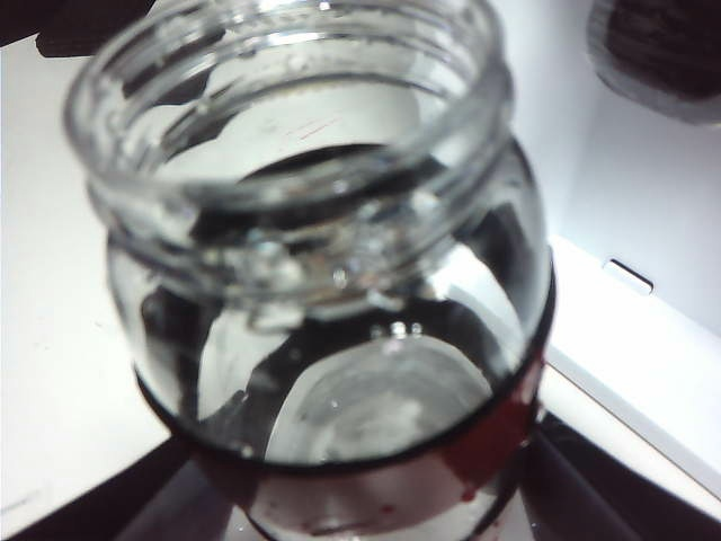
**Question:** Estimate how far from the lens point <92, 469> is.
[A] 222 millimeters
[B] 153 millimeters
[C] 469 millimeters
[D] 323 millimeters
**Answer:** [A] 222 millimeters

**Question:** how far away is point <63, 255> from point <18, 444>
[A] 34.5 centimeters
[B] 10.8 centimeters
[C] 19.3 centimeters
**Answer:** [B] 10.8 centimeters

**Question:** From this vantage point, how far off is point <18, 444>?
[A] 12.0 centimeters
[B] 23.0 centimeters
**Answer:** [B] 23.0 centimeters

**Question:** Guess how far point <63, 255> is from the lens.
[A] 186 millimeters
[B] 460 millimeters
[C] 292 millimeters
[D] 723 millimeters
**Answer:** [C] 292 millimeters

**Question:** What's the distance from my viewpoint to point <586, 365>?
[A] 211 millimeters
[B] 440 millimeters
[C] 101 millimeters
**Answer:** [A] 211 millimeters

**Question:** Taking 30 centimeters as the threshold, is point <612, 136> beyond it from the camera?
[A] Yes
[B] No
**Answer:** [B] No

